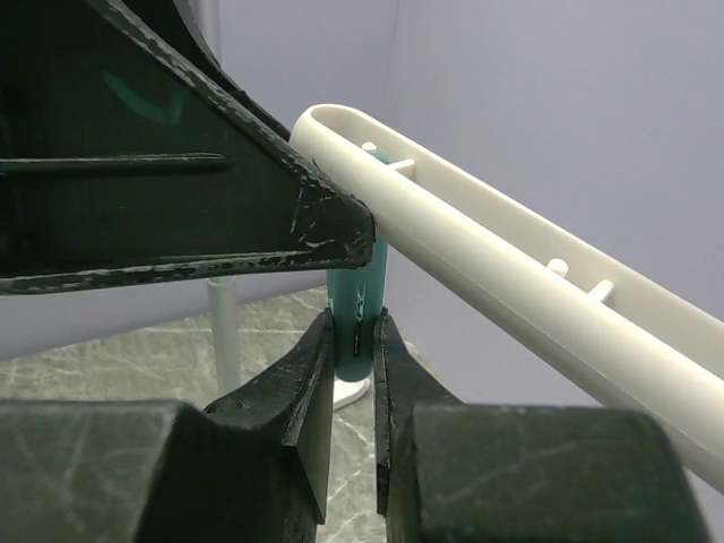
Hey, which is nearer the camera, the teal peg near x=358, y=289 or the surface at x=301, y=438?
The surface at x=301, y=438

Please tell me the depth of the surface at x=520, y=394 as seen from the camera. I need it in centimetres. Round it.
54 centimeters

Please verify whether the lens is less than 10 centimeters from the surface at x=696, y=101.
No

How far off is the surface at x=532, y=373 from whoever took this picture, in centimetres? Round it.
52 centimeters

How far into the scene is the surface at x=377, y=517, counting from the camera, in centimetres? Round it.
49 centimeters

